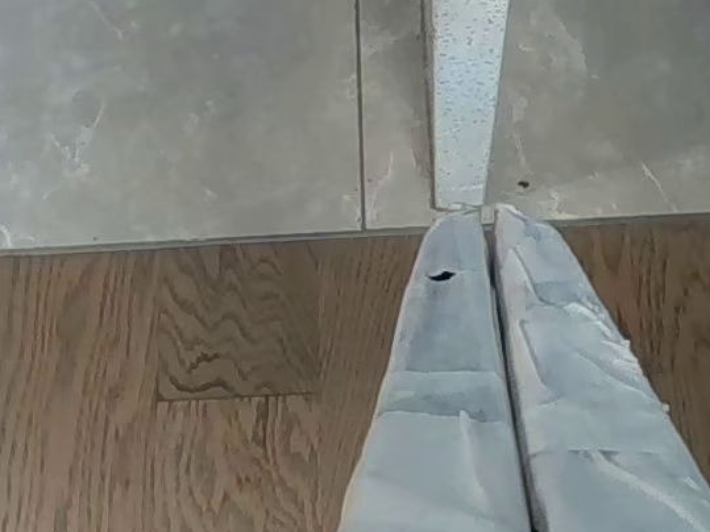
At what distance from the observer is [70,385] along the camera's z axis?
692 mm

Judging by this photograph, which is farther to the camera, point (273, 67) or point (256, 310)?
point (273, 67)

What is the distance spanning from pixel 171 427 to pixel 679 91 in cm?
51.4

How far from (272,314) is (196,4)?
1.026 ft

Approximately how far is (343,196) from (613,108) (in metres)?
0.249

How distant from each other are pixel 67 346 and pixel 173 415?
0.106m

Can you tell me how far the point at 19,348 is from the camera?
0.706 m

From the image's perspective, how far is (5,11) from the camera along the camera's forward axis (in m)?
0.824

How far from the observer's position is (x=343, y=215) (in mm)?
727

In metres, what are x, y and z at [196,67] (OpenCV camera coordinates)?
(-0.142, -0.177, 0.787)

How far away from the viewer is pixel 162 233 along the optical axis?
2.403 feet

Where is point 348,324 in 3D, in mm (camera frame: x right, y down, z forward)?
(-5, 48, 694)

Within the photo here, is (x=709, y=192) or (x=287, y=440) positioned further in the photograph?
(x=709, y=192)

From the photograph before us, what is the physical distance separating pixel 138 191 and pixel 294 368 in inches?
8.21

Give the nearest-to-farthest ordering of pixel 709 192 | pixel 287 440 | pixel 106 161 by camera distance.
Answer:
pixel 287 440 < pixel 709 192 < pixel 106 161

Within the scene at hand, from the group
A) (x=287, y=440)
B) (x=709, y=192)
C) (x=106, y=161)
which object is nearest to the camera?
(x=287, y=440)

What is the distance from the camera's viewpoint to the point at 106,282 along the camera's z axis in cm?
72.0

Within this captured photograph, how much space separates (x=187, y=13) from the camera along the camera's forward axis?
0.807m

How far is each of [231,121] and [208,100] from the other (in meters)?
0.030

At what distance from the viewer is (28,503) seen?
2.176ft

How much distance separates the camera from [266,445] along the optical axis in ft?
2.179

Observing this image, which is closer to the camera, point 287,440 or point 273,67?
point 287,440

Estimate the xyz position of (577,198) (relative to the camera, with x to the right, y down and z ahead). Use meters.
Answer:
(0.188, -0.056, 0.716)
